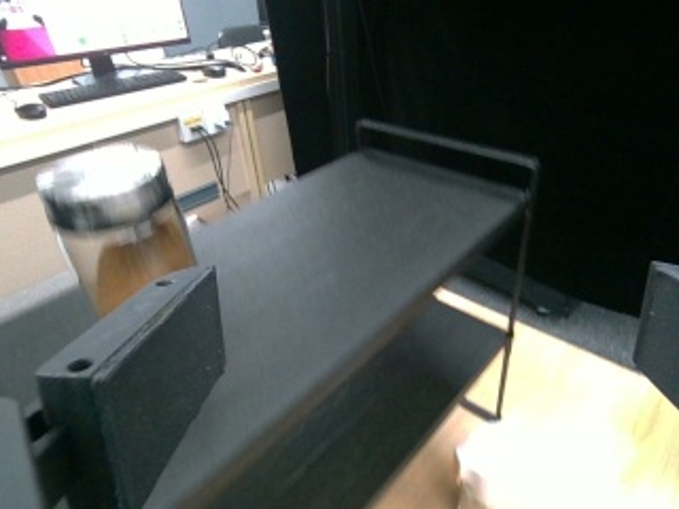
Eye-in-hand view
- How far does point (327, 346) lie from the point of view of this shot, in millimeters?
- Approximately 275 mm
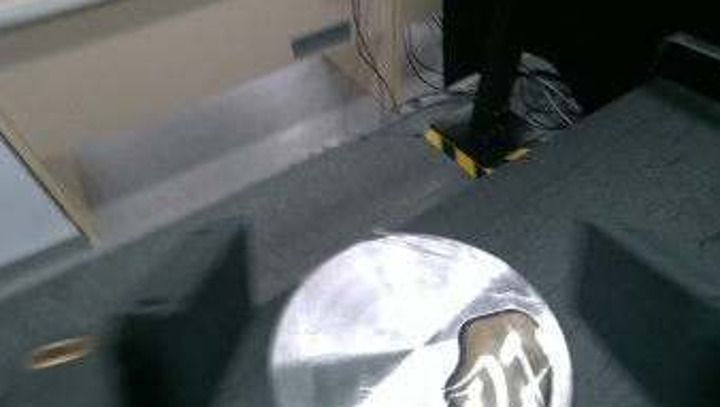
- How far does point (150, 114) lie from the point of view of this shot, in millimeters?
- Approximately 1476 mm
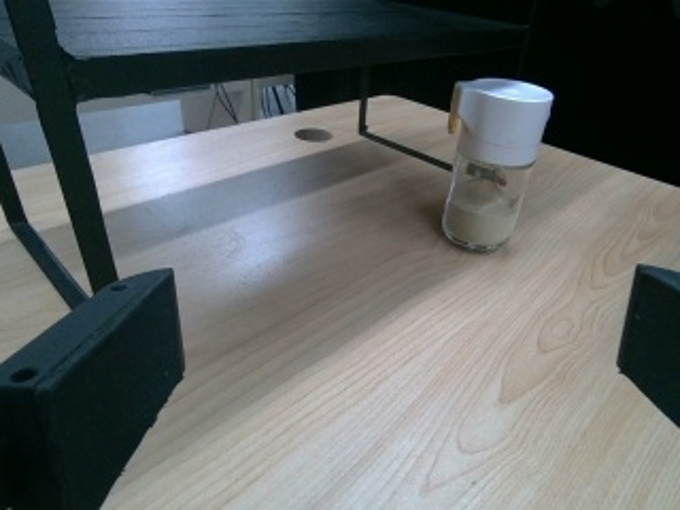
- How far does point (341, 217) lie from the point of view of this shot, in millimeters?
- Approximately 524 mm
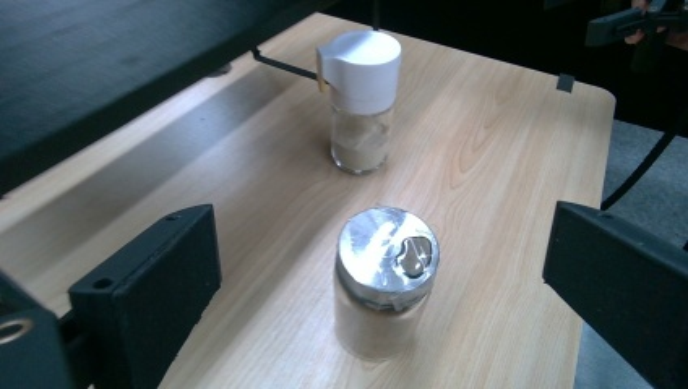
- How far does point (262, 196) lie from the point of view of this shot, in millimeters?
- Approximately 449 mm
